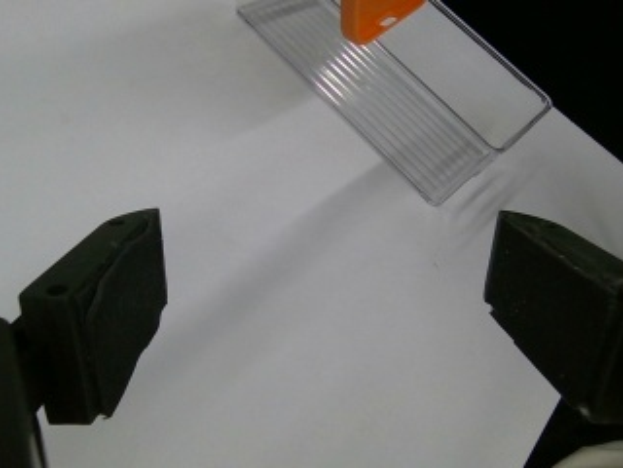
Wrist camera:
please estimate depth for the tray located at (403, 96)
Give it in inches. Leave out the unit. 15.5
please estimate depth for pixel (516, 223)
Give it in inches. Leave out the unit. 3.6
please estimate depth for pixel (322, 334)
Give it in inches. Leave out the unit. 10.3
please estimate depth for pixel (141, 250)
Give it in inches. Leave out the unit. 3.3
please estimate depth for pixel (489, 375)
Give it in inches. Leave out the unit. 11.2
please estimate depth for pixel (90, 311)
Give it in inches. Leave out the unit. 2.6
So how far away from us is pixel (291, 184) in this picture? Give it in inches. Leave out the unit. 12.1
